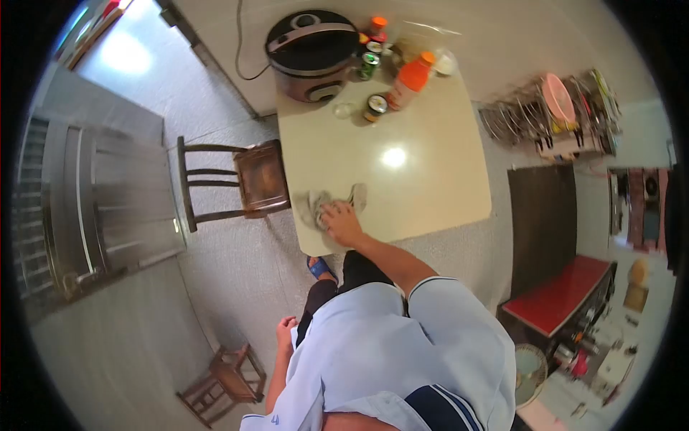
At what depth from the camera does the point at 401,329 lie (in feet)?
0.89

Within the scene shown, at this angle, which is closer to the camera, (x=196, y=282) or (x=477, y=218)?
(x=477, y=218)

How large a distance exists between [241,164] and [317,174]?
49.5cm

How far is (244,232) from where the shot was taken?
120.7 centimetres

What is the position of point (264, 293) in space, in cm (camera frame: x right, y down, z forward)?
(-50.8, 45.4, 123.7)

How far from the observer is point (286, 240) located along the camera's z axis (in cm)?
124.3

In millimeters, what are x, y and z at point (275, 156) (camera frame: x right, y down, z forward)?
(-327, -290, 943)

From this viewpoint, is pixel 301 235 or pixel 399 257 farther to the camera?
pixel 301 235

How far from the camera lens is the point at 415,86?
1.788ft

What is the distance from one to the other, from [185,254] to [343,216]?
1.14m

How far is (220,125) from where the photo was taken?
1.10 meters

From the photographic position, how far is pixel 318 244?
0.71m

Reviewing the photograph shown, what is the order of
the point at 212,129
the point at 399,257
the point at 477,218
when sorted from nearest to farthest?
1. the point at 399,257
2. the point at 477,218
3. the point at 212,129

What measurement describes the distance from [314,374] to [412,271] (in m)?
0.28

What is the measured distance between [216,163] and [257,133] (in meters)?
0.31

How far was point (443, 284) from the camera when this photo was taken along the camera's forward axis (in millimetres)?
318

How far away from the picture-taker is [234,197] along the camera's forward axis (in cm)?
116.4

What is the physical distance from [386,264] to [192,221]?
674 mm

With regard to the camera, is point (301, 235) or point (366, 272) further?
point (366, 272)

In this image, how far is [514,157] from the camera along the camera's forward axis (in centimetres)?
131.6

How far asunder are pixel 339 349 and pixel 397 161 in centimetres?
62.0

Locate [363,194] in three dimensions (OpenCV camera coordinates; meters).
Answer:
(0.054, -0.079, 0.699)

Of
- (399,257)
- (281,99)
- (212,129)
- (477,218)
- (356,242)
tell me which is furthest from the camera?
(212,129)
